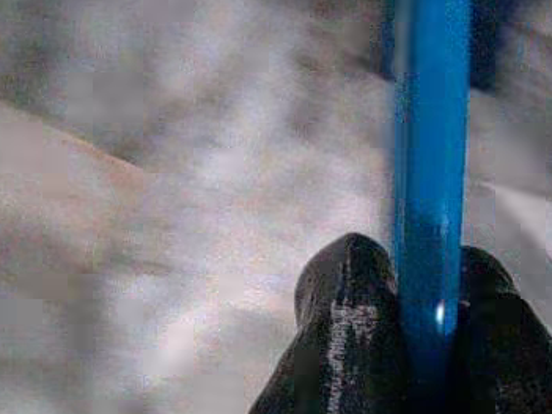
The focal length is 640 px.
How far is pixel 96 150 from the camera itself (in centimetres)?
87.4

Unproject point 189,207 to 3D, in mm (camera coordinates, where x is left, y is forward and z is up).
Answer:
(110, 841, -1)

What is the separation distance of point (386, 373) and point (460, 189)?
0.071 feet

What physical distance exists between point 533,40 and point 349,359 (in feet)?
3.361

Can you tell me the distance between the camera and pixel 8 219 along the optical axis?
0.851 meters

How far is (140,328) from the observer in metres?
0.779

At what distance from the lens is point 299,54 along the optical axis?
3.064 ft

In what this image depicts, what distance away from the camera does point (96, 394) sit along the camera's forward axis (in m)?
0.744

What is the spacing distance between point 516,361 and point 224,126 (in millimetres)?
836

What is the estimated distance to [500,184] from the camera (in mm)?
856

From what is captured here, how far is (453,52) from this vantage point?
0.069 meters

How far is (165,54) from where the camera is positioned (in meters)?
0.927

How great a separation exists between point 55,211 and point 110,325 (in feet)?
0.562

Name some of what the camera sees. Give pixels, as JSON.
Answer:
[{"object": "bright blue plastic hanger", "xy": [436, 60]}]

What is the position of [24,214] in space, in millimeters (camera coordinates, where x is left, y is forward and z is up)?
(319, 851, -11)
